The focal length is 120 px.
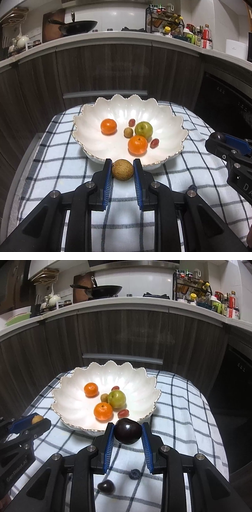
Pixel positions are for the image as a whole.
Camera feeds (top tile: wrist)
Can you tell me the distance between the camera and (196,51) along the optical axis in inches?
23.37

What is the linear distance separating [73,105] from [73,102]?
0.091 feet

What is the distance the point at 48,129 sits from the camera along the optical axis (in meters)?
0.329

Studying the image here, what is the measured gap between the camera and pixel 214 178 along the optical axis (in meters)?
0.213

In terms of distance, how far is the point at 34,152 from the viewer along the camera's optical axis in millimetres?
819

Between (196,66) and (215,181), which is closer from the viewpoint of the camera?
(215,181)

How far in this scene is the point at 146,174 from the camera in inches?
3.40

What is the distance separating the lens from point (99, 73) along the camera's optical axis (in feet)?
2.222

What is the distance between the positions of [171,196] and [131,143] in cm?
20.8

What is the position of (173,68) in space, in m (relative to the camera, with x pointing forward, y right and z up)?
(0.680, 0.317, 0.384)

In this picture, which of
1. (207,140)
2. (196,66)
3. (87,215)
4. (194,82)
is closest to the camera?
(87,215)

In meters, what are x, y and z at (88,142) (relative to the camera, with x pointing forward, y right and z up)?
(0.273, -0.091, -0.038)

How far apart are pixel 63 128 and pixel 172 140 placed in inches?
12.92

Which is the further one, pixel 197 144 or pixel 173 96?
pixel 173 96

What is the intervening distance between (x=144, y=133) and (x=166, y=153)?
0.234ft

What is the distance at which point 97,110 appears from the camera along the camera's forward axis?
1.180 feet

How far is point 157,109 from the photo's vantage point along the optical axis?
1.231ft
